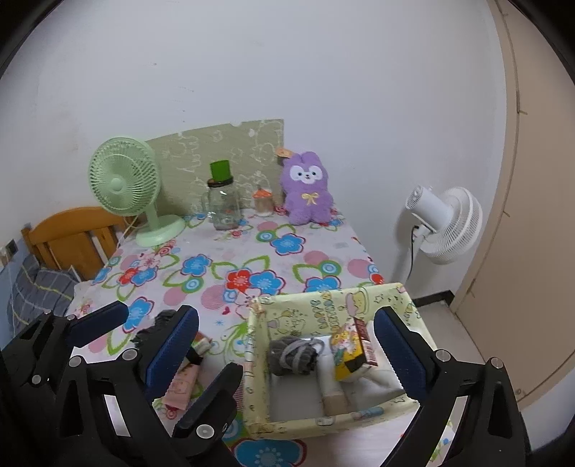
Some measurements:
Give me the range from the camera to the point at (x=328, y=395). Answer in mm. A rough figure will do. Number only.
Answer:
215
What distance is the point at (x=261, y=277) from the camera at? Answer in mm. A rough figure will do. Number only.
Answer:
433
Which of the two, the point at (x=415, y=357) or the point at (x=151, y=246), is further from the camera?
Answer:
point at (x=151, y=246)
Is the point at (x=124, y=243) nearer than 300 millimetres to the camera or not?
Answer:
No
In this picture, how far from the camera is the point at (x=247, y=189)? Answer in mm. A rough figure will do. Number only.
Answer:
689
